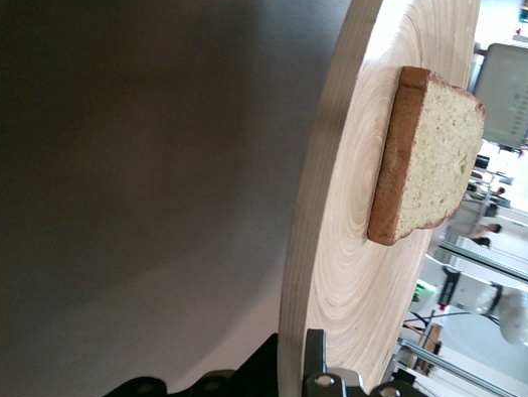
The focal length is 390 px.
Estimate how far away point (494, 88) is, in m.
1.00
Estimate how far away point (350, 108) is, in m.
0.11
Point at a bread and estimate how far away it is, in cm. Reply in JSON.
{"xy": [431, 145], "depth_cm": 20.0}
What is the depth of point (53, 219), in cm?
16.1
